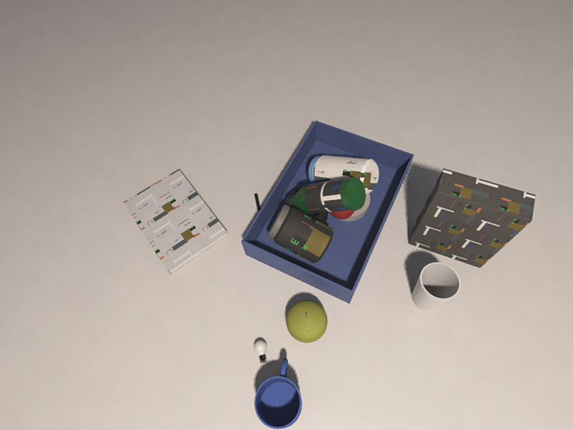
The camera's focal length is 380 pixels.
Given 100 centimetres, is point (1, 3) nearer the camera than that? Yes or no?
=> No.
Given 100 centimetres, is the bottle @ (329, 196) nearer the camera than that? Yes or no?
=> Yes.
Given 100 centimetres, is the jar @ (301, 233) nearer the camera than that? Yes or no?
=> Yes.
Given 70 centimetres, is the book @ (175, 221) nearer the camera than that? Yes or no?
=> No.
Given 100 centimetres, is point (324, 327) nearer the camera than that? Yes or no?
=> Yes.
